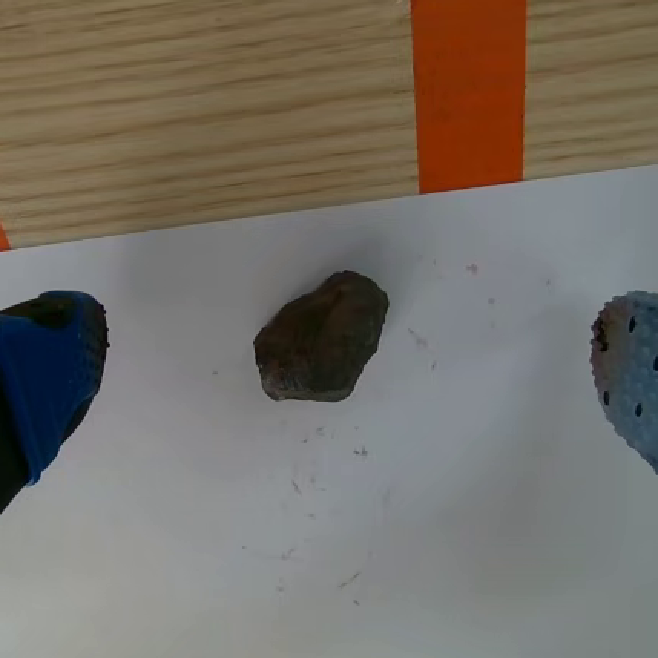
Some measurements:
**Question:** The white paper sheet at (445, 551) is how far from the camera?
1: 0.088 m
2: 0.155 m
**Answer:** 2

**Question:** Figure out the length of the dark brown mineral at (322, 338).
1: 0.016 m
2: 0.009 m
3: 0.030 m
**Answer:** 3

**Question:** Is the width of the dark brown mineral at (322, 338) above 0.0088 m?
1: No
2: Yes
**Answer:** 2

